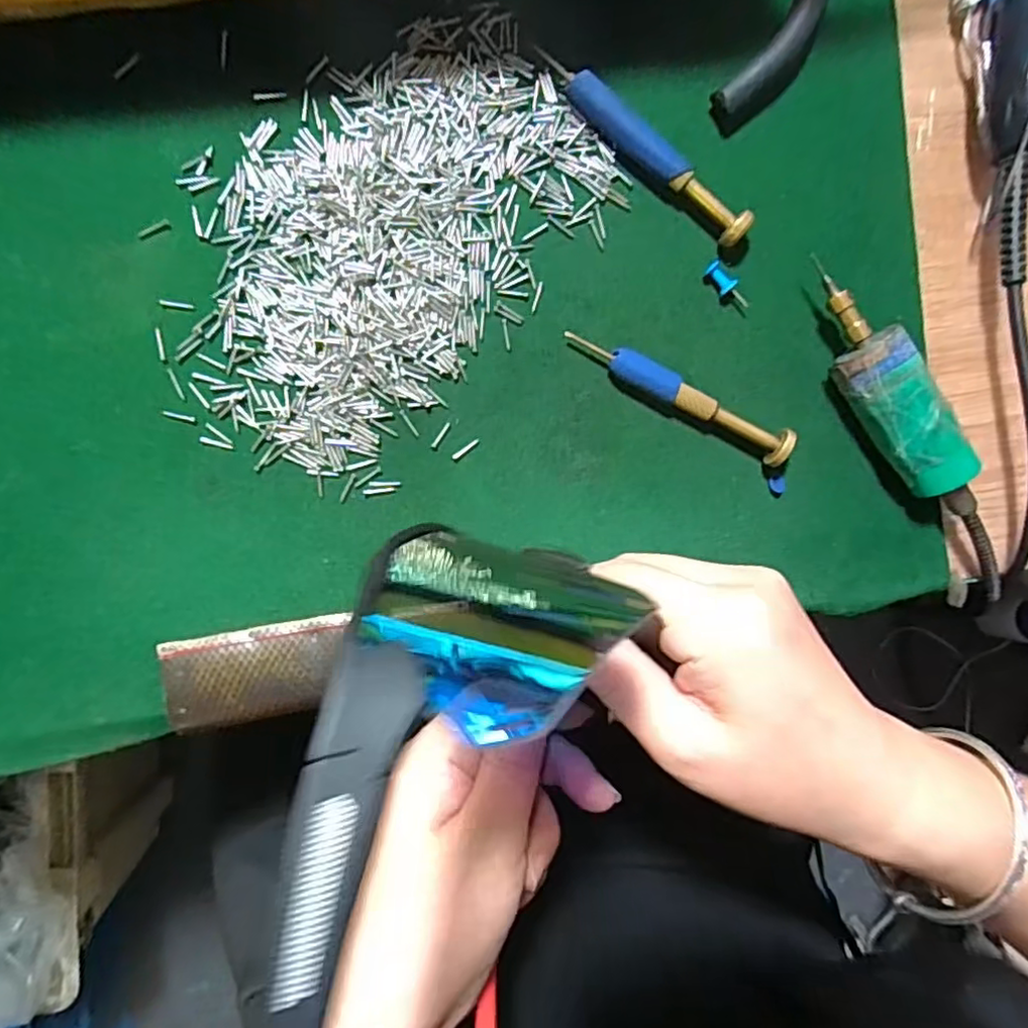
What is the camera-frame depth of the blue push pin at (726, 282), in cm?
25.9
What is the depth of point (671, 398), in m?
0.247
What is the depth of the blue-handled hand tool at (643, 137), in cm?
24.9
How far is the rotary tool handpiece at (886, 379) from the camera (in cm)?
25.5
